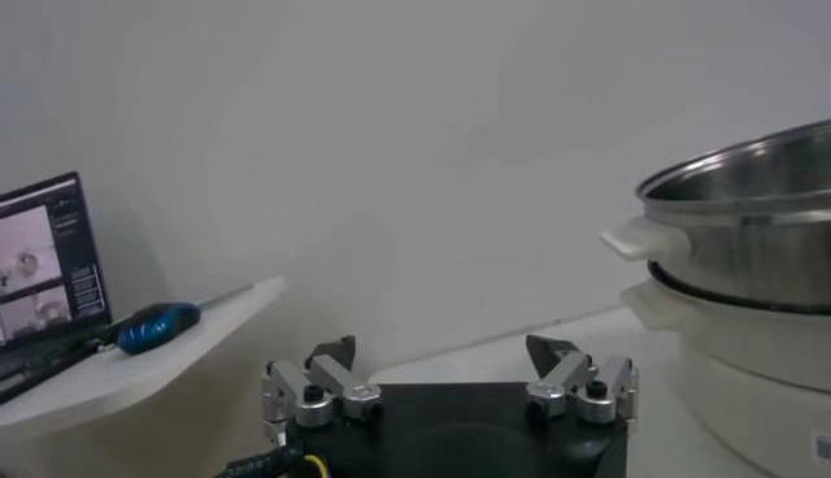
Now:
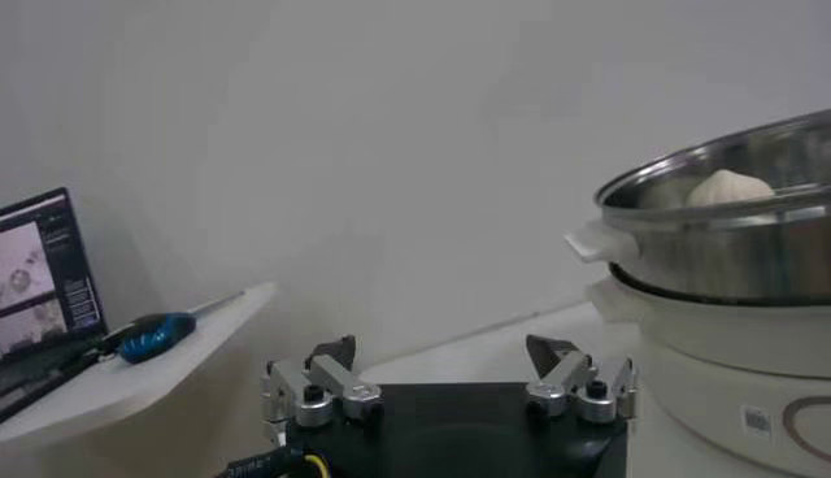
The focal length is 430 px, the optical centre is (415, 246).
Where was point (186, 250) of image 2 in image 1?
[196, 240]
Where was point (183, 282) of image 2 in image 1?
[192, 274]
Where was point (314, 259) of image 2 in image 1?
[327, 254]
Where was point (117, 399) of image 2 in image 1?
[111, 390]
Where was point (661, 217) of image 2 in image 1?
[718, 210]
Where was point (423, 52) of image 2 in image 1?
[448, 42]
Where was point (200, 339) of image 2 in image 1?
[204, 332]
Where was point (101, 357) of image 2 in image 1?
[101, 347]
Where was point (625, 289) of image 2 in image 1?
[669, 292]
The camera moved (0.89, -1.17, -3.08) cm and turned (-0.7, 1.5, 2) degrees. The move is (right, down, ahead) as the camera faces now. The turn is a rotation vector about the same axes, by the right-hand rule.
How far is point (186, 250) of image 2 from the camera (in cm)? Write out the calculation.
In image 1: (196, 240)
Lens distortion: small
Without the rotation = (196, 240) rotated by (0.7, -1.5, -2) degrees = (181, 243)
Shift in y = 243 − 250 = -7 px, too small to triangulate
Depth ≈ 73.9 cm
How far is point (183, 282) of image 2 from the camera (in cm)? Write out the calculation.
In image 1: (192, 274)
Lens distortion: small
Without the rotation = (192, 274) rotated by (0.7, -1.5, -2) degrees = (179, 277)
Shift in y = 277 − 282 = -5 px, too small to triangulate
Depth ≈ 75.0 cm
